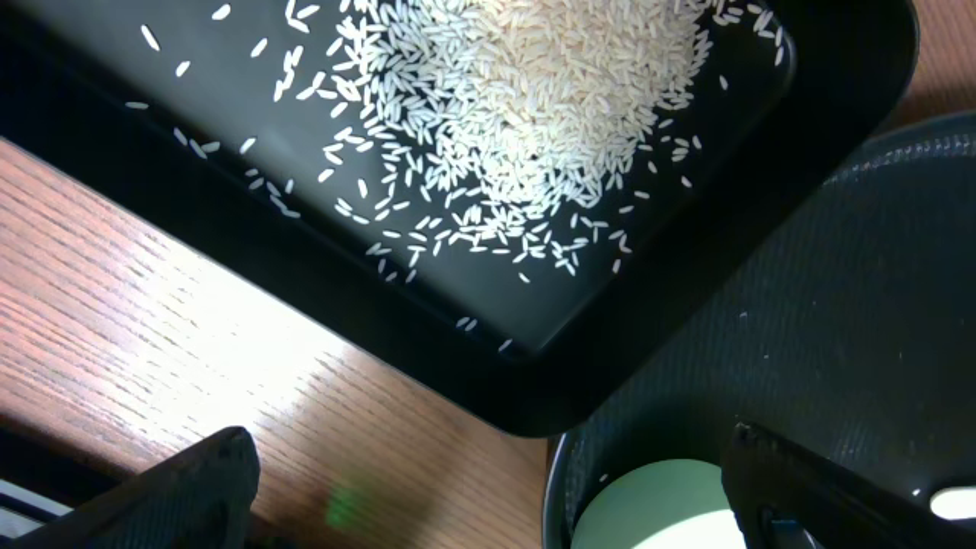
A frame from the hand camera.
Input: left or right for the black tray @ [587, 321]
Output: right
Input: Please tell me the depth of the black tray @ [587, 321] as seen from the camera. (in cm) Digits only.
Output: 21.2
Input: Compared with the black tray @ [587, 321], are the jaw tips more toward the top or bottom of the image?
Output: bottom
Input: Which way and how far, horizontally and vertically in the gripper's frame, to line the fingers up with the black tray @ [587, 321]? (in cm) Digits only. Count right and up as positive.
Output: (4.1, -3.9)
